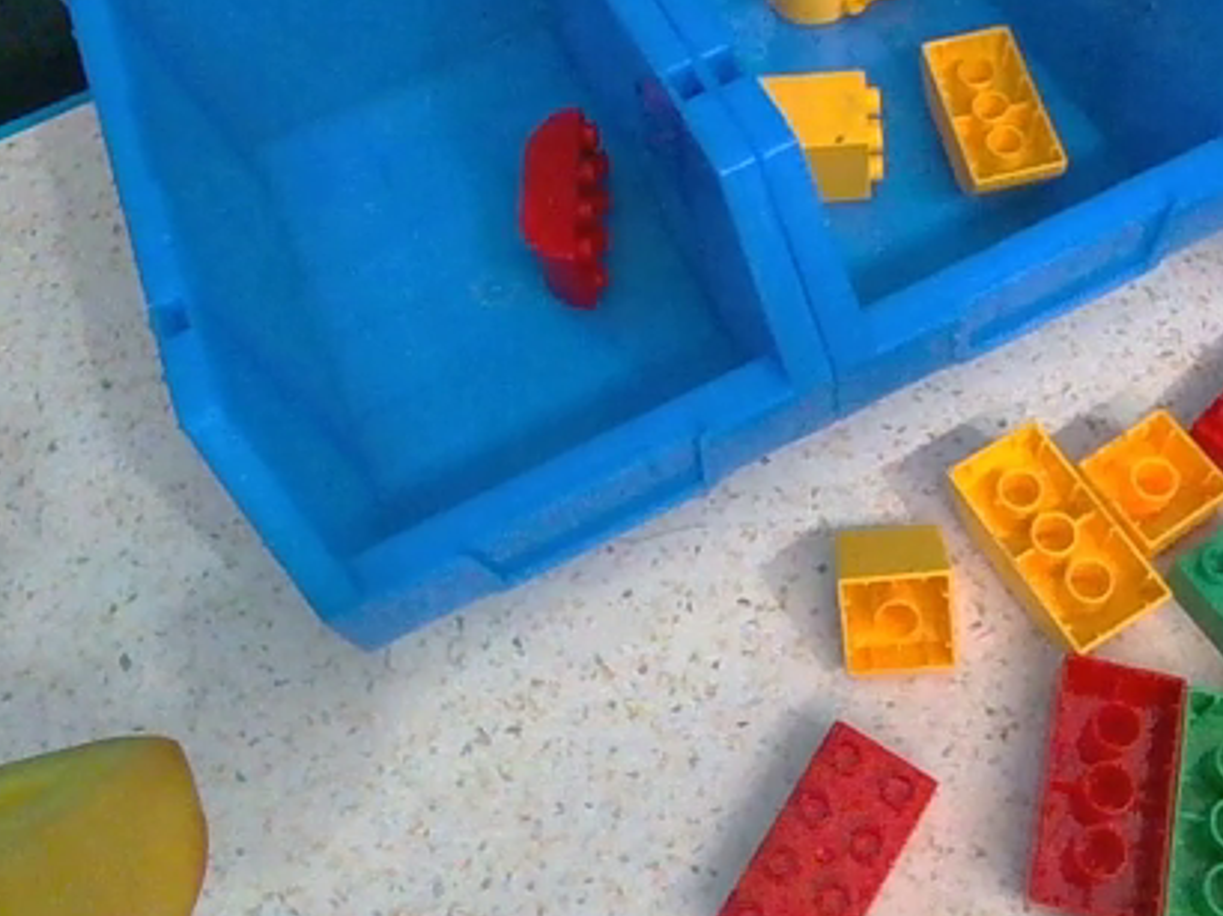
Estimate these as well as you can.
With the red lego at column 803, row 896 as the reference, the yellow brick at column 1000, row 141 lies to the right in the picture.
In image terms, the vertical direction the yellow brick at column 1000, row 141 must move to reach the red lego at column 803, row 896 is down.
